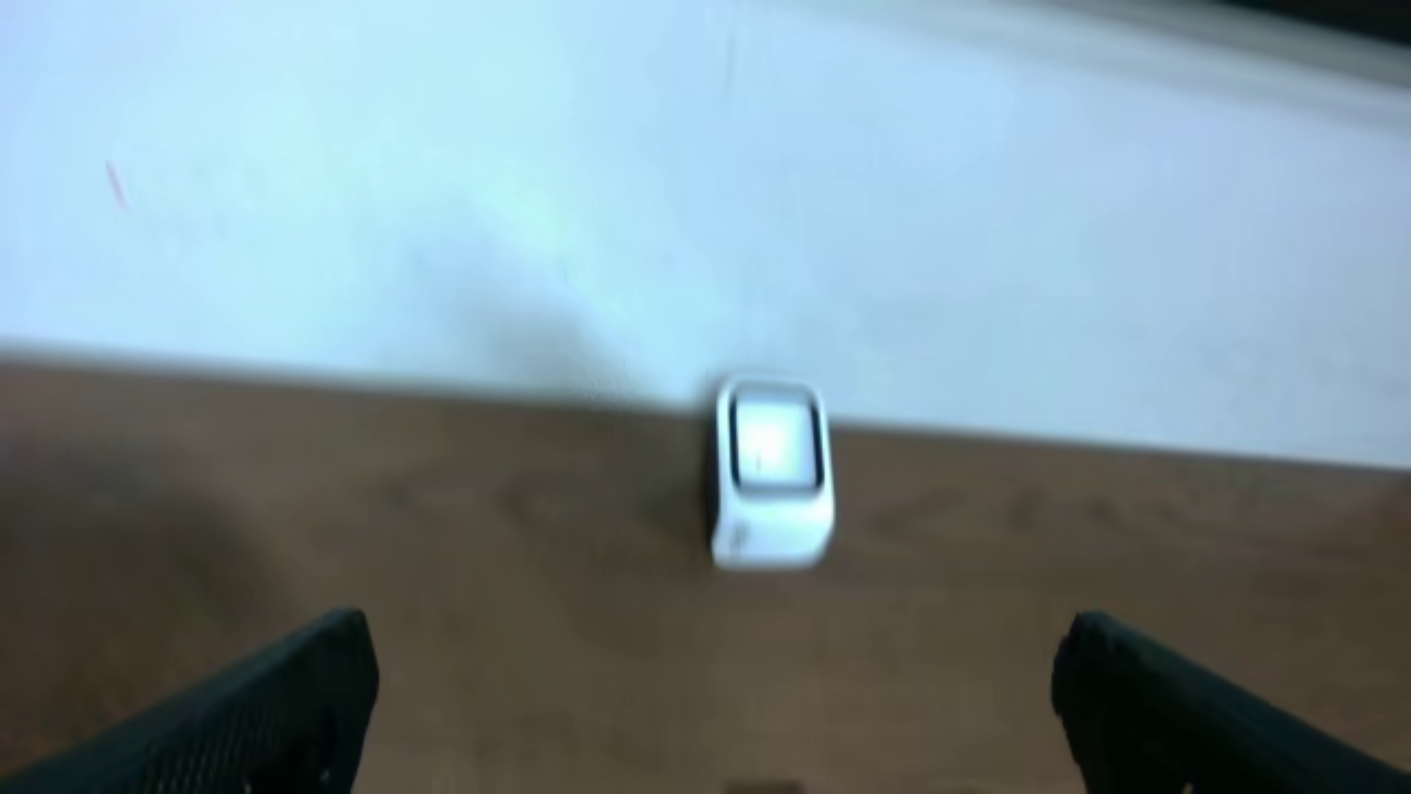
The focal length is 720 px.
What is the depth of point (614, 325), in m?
0.54
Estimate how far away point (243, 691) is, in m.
0.07
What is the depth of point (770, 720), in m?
0.48
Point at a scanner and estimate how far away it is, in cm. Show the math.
Pixel: (770, 468)
Endpoints: (773, 378), (773, 567)
Span in pixels = 567 - 378 = 189 px
Actual span ≈ 14.4 cm
Depth = focal length * actual span / span in pixels = 720 * 14.4 / 189 = 54.9 cm
